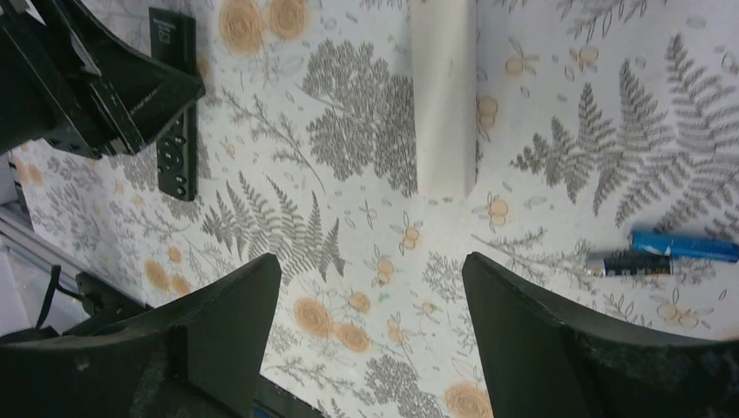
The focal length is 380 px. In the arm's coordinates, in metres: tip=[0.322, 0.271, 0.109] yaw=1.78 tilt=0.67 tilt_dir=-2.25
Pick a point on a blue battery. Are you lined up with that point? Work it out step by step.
Blue battery: at (661, 244)
Where the gripper would land if it went straight down: (433, 199)
Gap right in the image ≈ 0.114 m
Gap up in the image ≈ -0.013 m
Image right, in the arm's axes = (cos(yaw), sin(yaw)) = (cos(1.78), sin(1.78)) = (-0.208, 0.978)
Image up, in the arm's axes = (-sin(yaw), cos(yaw)) = (-0.978, -0.208)
Move = gap right · image right + gap up · image up = 0.114 · (-0.208, 0.978) + (-0.013) · (-0.978, -0.208) = (-0.011, 0.114) m
Target = tip + move = (0.322, 0.271) + (-0.011, 0.114) = (0.311, 0.385) m
Length of the move = √((-0.011)² + 0.114²) = 0.115 m
Lined up (within 0.02 m)? 0.115 ≥ 0.02, so no
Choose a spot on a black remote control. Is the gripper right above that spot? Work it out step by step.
Black remote control: at (170, 25)
Where the gripper would land if it went straight down: (433, 199)
Gap right in the image ≈ -0.208 m
Gap up in the image ≈ 0.100 m
Image right, in the arm's axes = (cos(yaw), sin(yaw)) = (cos(1.78), sin(1.78)) = (-0.208, 0.978)
Image up, in the arm's axes = (-sin(yaw), cos(yaw)) = (-0.978, -0.208)
Move = gap right · image right + gap up · image up = -0.208 · (-0.208, 0.978) + 0.100 · (-0.978, -0.208) = (-0.055, -0.224) m
Target = tip + move = (0.322, 0.271) + (-0.055, -0.224) = (0.267, 0.047) m
Length of the move = √((-0.055)² + (-0.224)²) = 0.231 m
Lined up (within 0.02 m)? 0.231 ≥ 0.02, so no
